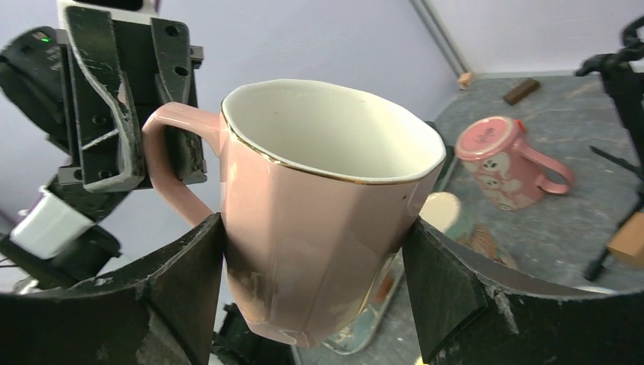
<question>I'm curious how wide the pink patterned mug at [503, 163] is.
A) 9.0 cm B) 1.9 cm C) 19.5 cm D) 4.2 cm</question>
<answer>A</answer>
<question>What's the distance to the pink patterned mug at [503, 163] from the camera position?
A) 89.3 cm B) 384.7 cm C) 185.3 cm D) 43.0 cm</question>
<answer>D</answer>
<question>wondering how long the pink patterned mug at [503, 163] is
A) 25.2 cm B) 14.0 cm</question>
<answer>B</answer>
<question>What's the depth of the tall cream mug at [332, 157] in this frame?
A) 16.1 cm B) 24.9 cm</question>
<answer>A</answer>
